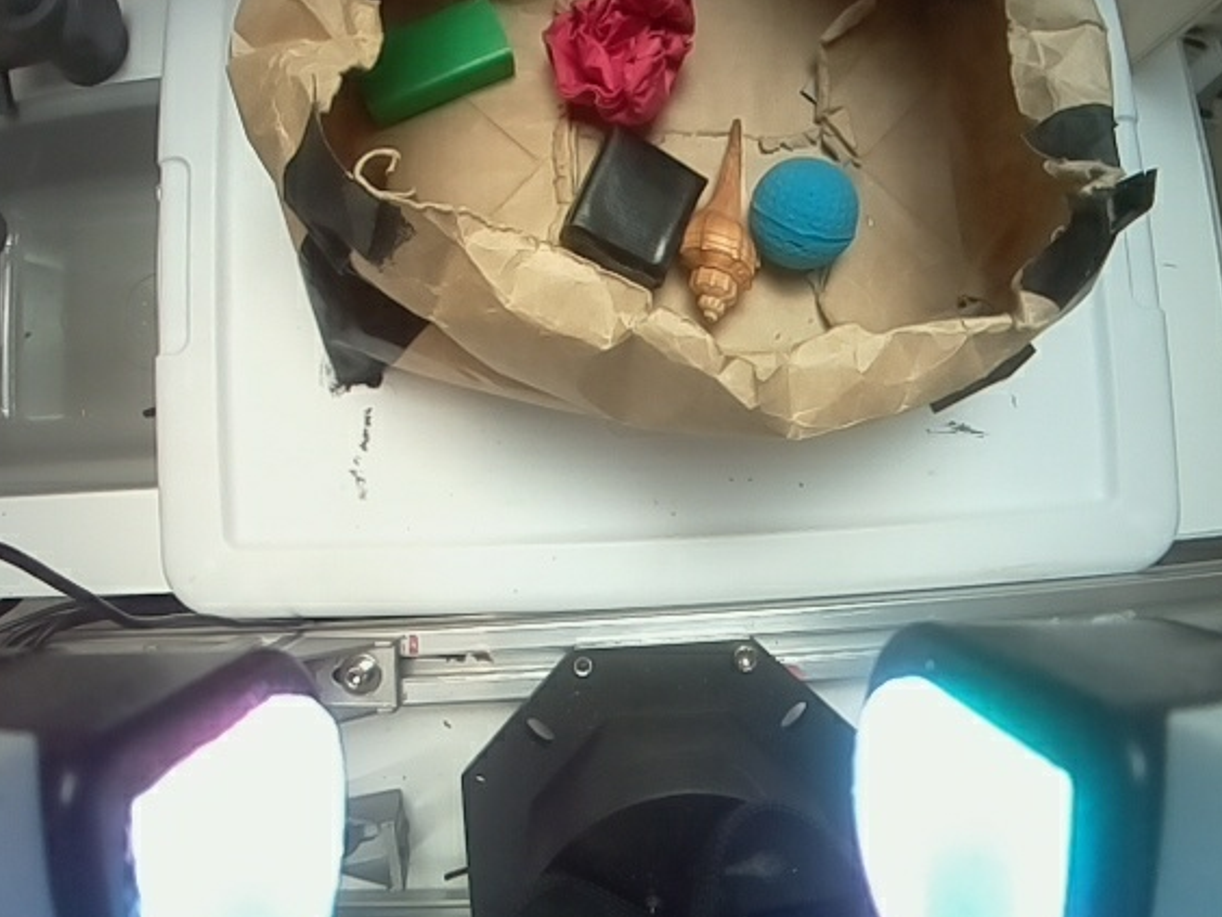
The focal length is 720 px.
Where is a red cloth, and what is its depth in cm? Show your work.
Pixel: (620, 44)
Edges: (571, 9), (681, 64)
Apparent size = √((681 − 571)² + (64 − 9)²) = 123 px
True size ≈ 4.6 cm
Distance from the camera = focal length × true size ÷ apparent size = 720 × 4.6 ÷ 123 = 26.9 cm
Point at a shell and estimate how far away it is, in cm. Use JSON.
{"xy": [718, 246], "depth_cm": 25.4}
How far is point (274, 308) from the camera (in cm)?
28.8
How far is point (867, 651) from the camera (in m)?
0.27
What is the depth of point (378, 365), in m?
0.28
